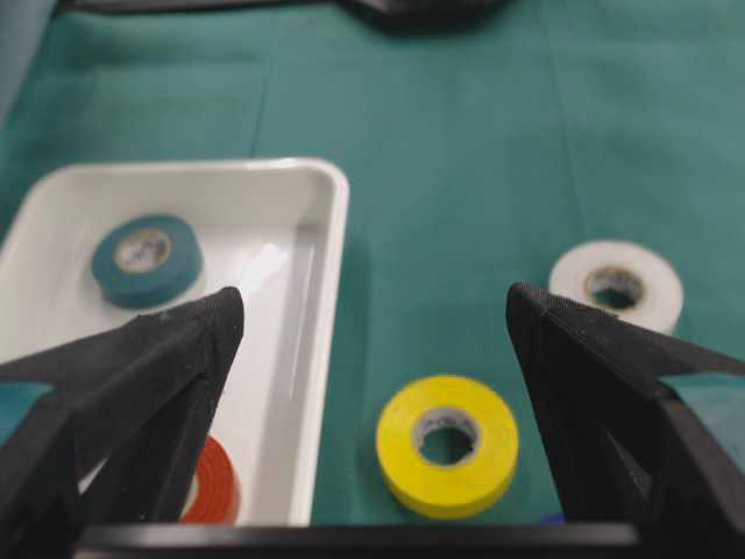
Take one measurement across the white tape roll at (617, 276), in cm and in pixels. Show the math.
Physical size ~ 7.4 cm
Edge pixels: (562, 256), (683, 302)
Apparent size = sqrt((683 - 562)**2 + (302 - 256)**2) = 129 px
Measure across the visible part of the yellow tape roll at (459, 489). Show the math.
Physical size ~ 7.2 cm
Edge pixels: (377, 447), (517, 447)
Apparent size = 517 - 377 = 140 px
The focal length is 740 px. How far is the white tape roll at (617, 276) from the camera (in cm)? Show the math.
Distance = focal length * physical size / apparent size = 740 * 7.4 / 129 = 42.4 cm
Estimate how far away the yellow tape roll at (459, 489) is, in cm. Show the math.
Distance = focal length * physical size / apparent size = 740 * 7.2 / 140 = 38.1 cm
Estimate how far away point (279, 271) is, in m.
0.495
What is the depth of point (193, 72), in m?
0.648
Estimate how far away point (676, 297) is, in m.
0.429
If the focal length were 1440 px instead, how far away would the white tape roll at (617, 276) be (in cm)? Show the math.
Distance = focal length * physical size / apparent size = 1440 * 7.4 / 129 = 82.6 cm
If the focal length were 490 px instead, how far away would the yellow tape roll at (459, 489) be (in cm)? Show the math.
Distance = focal length * physical size / apparent size = 490 * 7.2 / 140 = 25.2 cm
